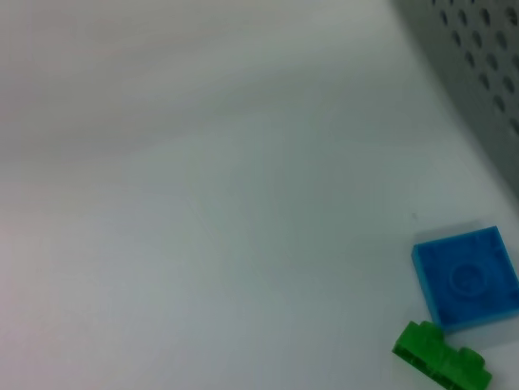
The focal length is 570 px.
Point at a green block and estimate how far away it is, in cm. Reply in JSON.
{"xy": [457, 370], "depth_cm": 19.0}
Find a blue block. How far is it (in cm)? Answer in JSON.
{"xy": [470, 284], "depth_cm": 20.9}
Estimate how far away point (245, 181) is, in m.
0.240
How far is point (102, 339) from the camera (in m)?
0.215
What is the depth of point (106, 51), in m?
0.270
